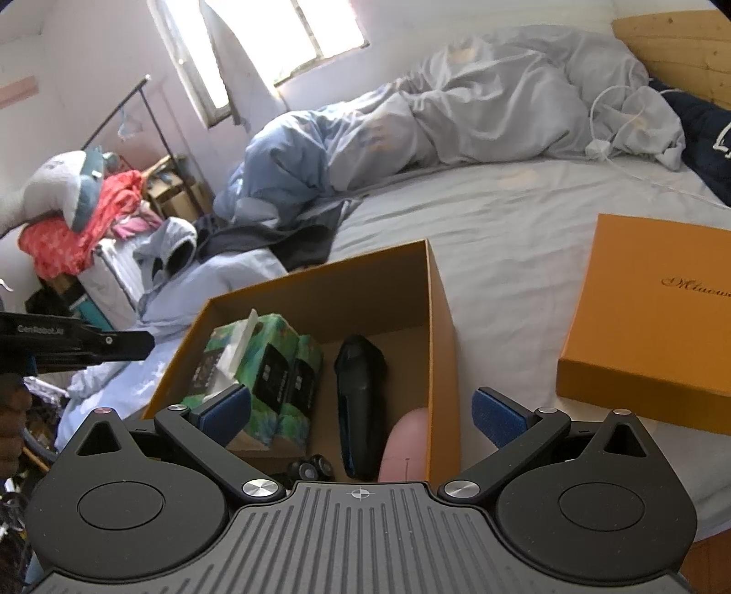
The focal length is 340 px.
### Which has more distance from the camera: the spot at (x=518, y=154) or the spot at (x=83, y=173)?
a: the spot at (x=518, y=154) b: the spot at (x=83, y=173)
b

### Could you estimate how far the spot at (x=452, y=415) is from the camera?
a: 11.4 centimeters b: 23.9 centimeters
b

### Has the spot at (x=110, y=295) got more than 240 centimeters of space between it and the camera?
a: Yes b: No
b

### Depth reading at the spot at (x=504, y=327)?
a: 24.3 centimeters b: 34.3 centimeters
b

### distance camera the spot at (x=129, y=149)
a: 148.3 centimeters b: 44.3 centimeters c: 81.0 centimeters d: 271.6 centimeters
a

